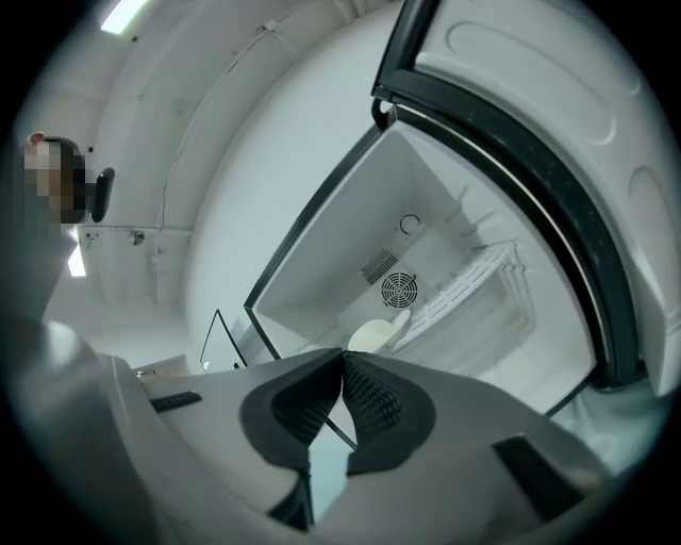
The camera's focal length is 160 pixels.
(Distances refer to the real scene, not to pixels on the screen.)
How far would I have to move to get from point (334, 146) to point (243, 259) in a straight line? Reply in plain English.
Somewhere around 92.3 cm.
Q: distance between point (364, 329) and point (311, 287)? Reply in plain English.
Around 15.8 cm.
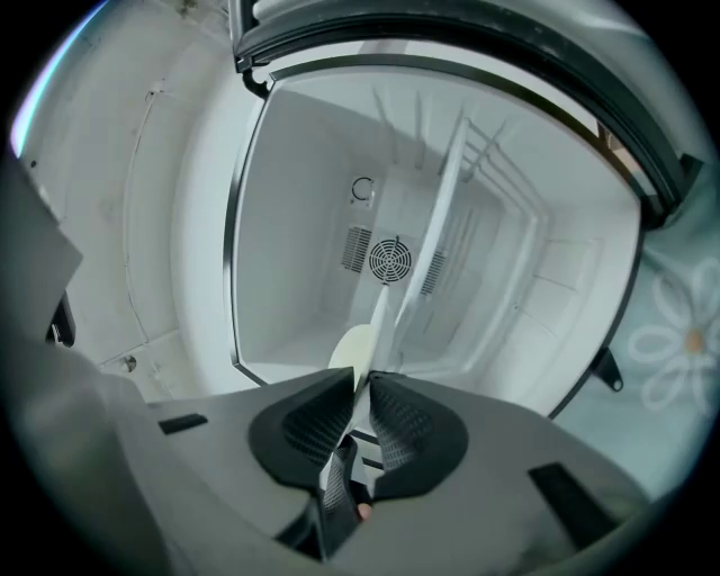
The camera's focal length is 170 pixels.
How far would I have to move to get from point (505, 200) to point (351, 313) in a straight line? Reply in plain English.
Somewhere around 35.8 cm.
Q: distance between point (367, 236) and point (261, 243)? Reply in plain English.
Around 18.8 cm.
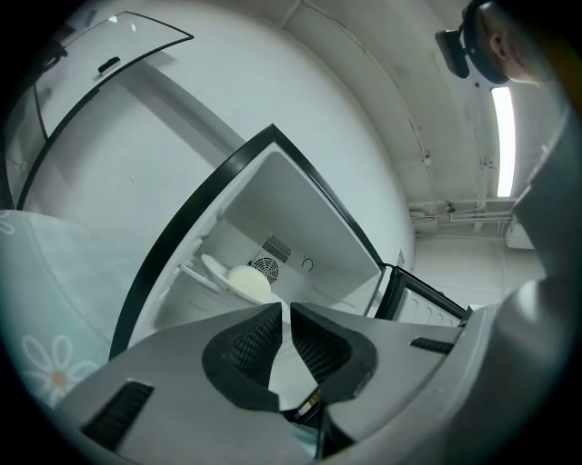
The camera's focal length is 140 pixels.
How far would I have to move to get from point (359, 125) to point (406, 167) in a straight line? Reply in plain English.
Somewhere around 87.7 cm.
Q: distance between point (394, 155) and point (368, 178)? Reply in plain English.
Around 82.2 cm.
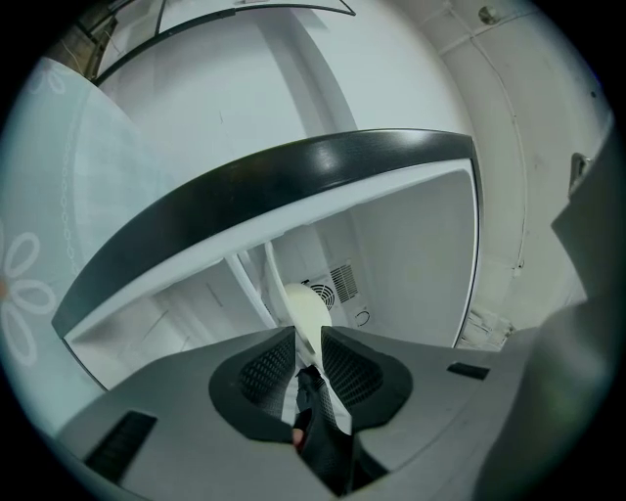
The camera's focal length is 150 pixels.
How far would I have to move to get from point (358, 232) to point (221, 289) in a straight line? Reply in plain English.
Somewhere around 27.3 cm.
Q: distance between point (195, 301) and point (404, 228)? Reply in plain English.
Around 35.9 cm.
